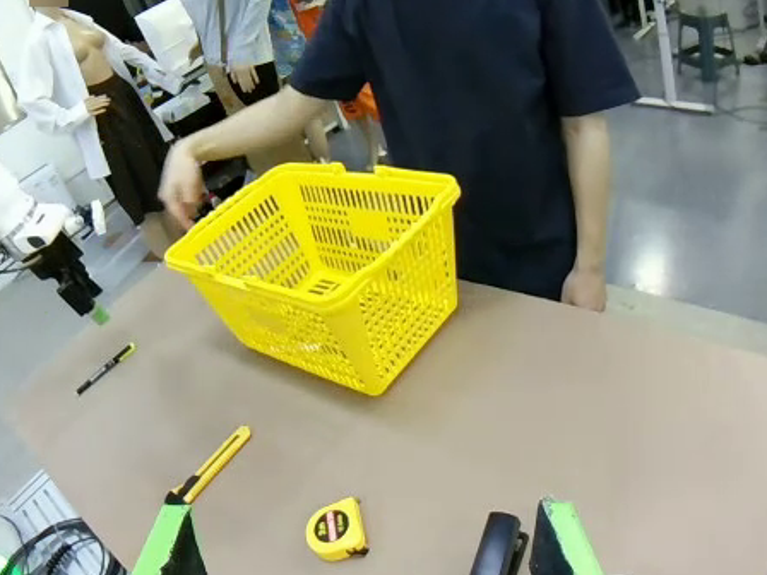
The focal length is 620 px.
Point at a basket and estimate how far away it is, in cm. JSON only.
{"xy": [322, 264], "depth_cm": 99.6}
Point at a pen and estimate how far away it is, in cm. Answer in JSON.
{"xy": [129, 349], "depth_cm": 104.0}
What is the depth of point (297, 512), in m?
0.669
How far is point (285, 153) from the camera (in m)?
2.349
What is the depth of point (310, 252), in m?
0.988
